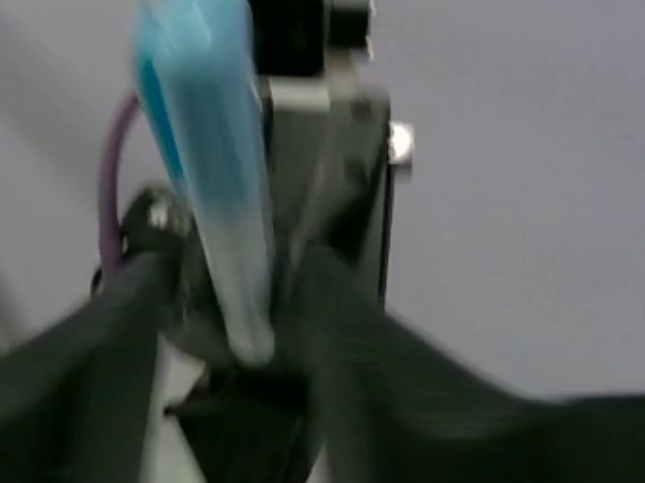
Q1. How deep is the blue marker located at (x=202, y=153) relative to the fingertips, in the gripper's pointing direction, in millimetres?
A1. 9 millimetres

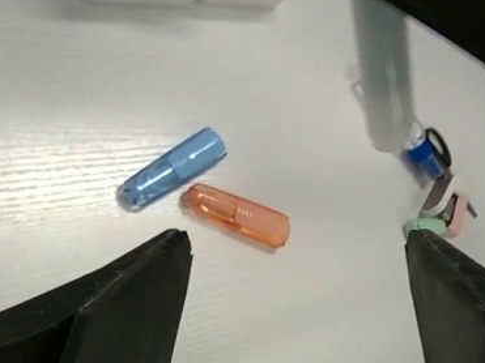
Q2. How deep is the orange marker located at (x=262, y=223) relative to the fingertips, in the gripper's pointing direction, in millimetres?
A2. 134 millimetres

